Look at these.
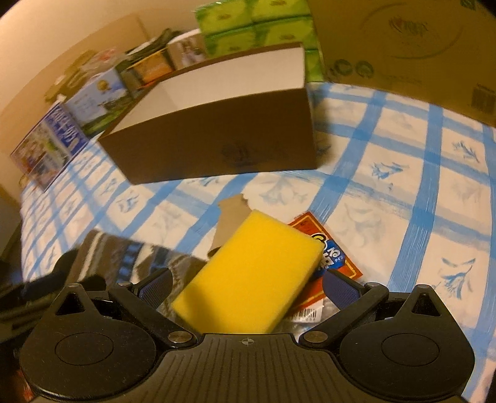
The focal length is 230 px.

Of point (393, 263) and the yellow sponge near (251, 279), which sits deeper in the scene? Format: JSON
{"result": "point (393, 263)"}
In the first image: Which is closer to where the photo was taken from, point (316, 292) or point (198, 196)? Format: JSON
{"result": "point (316, 292)"}
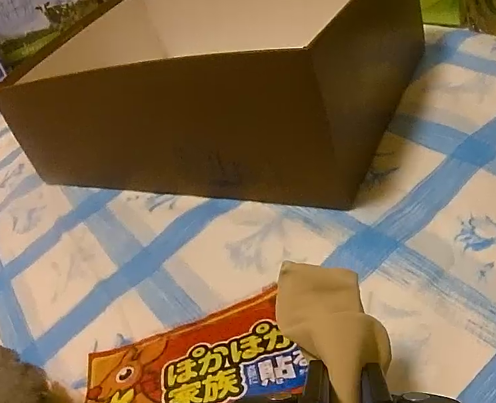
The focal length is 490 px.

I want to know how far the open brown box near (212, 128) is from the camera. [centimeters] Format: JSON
{"result_cm": 32.6}
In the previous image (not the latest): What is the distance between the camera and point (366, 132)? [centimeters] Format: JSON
{"result_cm": 30.9}
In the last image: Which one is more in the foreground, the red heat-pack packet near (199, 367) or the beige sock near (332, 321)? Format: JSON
{"result": "beige sock"}
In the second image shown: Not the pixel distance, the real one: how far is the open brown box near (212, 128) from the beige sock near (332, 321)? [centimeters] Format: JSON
{"result_cm": 21.4}
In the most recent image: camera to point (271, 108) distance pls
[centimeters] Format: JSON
{"result_cm": 29.1}
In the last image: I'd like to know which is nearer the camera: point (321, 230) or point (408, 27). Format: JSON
{"result": "point (321, 230)"}
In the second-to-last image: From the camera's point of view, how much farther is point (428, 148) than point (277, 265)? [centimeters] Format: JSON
{"result_cm": 8.5}
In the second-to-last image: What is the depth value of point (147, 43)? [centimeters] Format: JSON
{"result_cm": 109.1}
